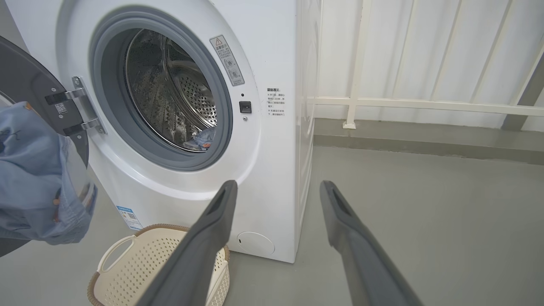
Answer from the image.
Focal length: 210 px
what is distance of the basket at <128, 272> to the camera 19.8 in
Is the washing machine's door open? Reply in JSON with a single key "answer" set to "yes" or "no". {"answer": "yes"}
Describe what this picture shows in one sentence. A gripper's two dark fingers point toward a white front-loading washing machine with its door open, with a cream basket on the grey floor below and a blue cloth held up at the left.
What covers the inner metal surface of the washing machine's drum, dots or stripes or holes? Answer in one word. Holes
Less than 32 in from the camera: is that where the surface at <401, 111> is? Nope
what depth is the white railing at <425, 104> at 39.5 in
